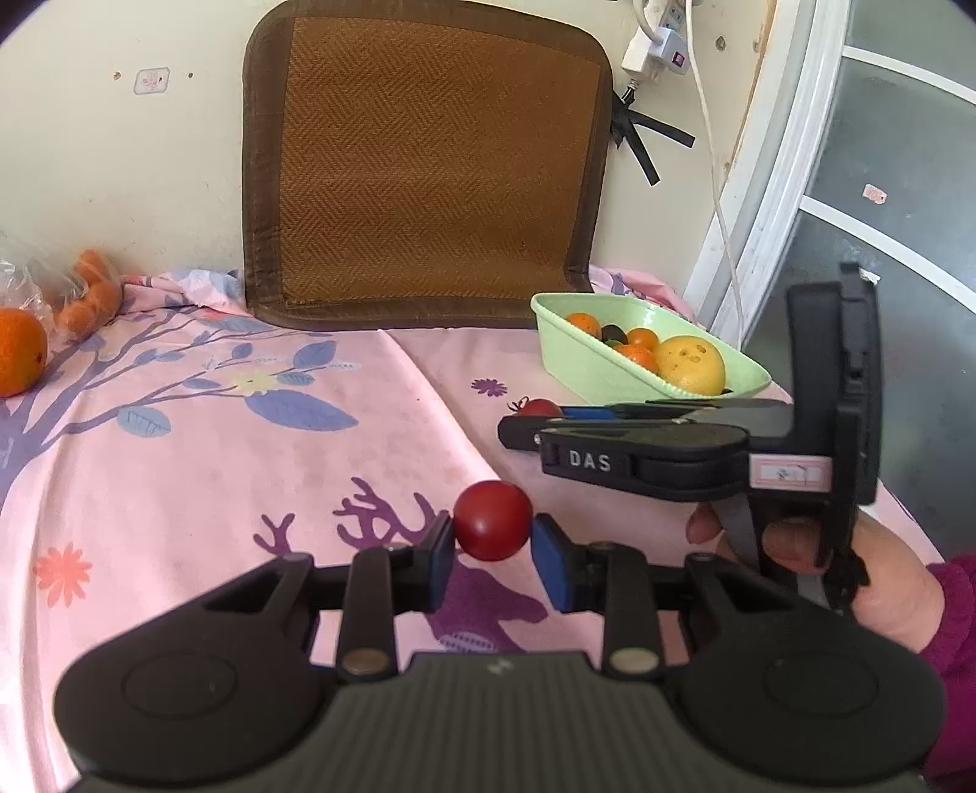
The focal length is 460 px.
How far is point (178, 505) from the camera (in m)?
0.170
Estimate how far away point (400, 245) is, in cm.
43.0
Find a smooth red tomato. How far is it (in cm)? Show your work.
Position in the image: (493, 513)
Endpoints: (493, 480), (493, 560)
Span in pixels = 560 - 480 = 80 px
True span ≈ 2.7 cm
Depth = focal length * true span / span in pixels = 460 * 2.7 / 80 = 15.5 cm
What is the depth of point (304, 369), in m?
0.291
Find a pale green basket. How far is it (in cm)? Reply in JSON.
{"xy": [577, 359], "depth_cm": 32.6}
